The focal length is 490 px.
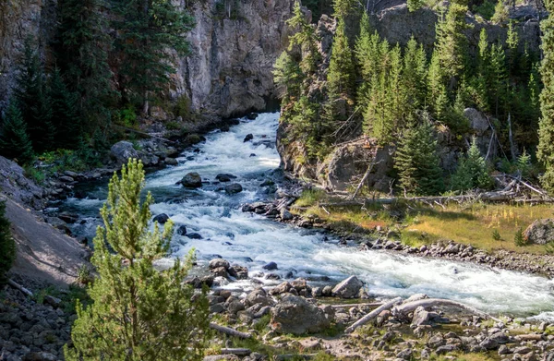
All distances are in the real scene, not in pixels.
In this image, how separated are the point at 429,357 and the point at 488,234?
13524mm

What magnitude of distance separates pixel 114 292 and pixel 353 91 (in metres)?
33.1

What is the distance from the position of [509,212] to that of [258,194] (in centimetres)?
1645

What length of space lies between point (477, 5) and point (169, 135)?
136 feet

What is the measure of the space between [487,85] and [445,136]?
274 inches

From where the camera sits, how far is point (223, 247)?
2534 centimetres

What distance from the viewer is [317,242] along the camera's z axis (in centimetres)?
2648

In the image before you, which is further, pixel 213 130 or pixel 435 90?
pixel 213 130

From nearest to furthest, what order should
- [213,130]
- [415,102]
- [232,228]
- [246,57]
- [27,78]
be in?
[232,228]
[415,102]
[27,78]
[213,130]
[246,57]

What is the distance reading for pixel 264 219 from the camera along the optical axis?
30438 mm

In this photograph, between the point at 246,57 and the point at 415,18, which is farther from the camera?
the point at 246,57

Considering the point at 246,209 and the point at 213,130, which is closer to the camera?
the point at 246,209

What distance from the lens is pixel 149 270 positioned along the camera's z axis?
742cm

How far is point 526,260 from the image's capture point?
899 inches

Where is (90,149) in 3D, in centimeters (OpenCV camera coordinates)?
(-1592, -269, 4228)

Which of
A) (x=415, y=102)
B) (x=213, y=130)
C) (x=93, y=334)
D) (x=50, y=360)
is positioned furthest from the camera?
(x=213, y=130)

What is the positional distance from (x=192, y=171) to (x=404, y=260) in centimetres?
2243

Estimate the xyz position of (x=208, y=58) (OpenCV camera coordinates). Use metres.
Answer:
(-9.73, -17.24, 69.88)

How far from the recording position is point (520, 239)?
23922 millimetres

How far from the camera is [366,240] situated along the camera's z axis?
2666cm

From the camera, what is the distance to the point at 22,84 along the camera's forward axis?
130ft

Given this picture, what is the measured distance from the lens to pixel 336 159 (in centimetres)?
3350

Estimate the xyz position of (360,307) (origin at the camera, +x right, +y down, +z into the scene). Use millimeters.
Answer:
(2981, 4546, 17625)
